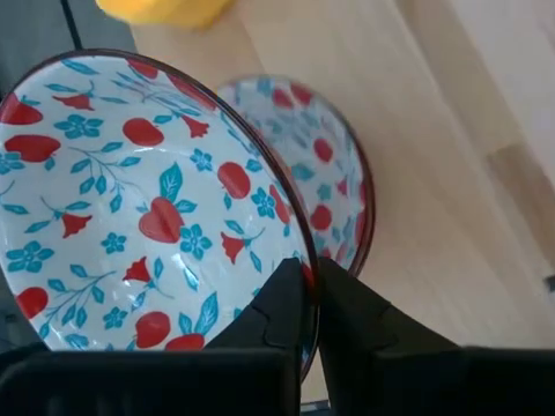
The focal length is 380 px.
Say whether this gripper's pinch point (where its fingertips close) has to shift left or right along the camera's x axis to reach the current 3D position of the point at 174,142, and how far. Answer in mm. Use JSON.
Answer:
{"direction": "left", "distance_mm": 49}

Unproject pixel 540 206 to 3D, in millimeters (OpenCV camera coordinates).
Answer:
(203, -1, 288)

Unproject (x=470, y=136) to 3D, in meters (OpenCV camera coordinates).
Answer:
(0.162, -0.060, 0.314)

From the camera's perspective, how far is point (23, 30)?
2503 mm

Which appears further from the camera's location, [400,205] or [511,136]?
[511,136]

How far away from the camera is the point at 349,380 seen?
0.071 meters

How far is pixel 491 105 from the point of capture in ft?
0.998

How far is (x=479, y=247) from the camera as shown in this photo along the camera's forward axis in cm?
18.3

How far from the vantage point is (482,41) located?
0.306 meters

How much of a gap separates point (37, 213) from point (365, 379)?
14.5cm

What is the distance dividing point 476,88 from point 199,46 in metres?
0.227

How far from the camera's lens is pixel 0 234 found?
14.4 cm

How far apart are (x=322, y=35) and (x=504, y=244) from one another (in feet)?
0.506

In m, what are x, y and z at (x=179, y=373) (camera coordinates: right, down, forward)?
(-0.009, 0.016, 0.035)

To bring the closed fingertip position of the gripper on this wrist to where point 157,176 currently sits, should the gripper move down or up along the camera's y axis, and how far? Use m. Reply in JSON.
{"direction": "up", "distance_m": 0.033}

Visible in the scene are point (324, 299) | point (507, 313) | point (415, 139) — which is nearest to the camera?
point (324, 299)

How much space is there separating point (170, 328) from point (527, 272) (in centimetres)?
16.1

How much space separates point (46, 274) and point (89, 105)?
7.0cm

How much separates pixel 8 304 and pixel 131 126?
3078 millimetres

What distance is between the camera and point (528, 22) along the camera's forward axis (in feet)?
0.943

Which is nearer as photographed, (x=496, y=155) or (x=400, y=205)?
(x=400, y=205)

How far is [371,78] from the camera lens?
0.690 feet

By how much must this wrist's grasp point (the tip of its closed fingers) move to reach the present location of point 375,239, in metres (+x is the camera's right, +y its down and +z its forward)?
(0.046, -0.002, 0.103)

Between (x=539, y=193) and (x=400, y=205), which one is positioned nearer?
(x=400, y=205)

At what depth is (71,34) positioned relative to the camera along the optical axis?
216.6cm

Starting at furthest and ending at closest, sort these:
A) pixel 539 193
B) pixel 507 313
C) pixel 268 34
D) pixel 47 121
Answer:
pixel 539 193
pixel 268 34
pixel 507 313
pixel 47 121

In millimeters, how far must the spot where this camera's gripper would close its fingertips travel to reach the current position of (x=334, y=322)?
31
